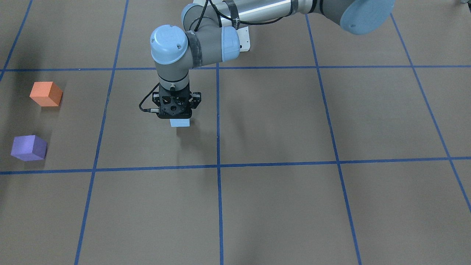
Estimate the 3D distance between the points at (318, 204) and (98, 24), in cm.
111.0
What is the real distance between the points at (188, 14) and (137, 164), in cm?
48.0
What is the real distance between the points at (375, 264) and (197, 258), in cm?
51.5
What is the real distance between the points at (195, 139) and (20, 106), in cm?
62.5
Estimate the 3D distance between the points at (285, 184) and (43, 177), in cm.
75.8
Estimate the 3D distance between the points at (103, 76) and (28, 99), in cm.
25.6
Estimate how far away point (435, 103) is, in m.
0.977
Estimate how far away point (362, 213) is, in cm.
79.1
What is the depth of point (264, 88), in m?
0.969
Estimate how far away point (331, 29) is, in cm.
111.8
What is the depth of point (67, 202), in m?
0.766
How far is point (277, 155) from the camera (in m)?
0.858
